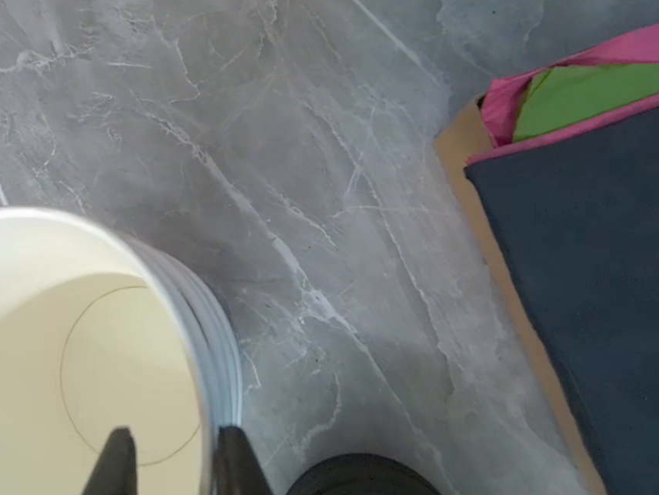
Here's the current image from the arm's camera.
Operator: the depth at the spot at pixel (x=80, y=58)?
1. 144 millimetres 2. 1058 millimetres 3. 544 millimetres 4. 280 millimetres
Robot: 4.
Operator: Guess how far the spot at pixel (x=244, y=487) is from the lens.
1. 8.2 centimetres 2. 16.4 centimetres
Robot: 1.
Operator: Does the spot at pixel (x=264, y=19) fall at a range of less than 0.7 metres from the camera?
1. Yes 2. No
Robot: 1.
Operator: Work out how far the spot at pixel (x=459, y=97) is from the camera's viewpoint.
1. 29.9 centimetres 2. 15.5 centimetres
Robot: 1.
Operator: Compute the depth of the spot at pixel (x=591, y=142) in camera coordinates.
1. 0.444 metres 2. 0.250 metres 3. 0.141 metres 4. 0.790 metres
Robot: 2.
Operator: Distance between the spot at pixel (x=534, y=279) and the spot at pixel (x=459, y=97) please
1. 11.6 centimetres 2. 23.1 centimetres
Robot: 1.
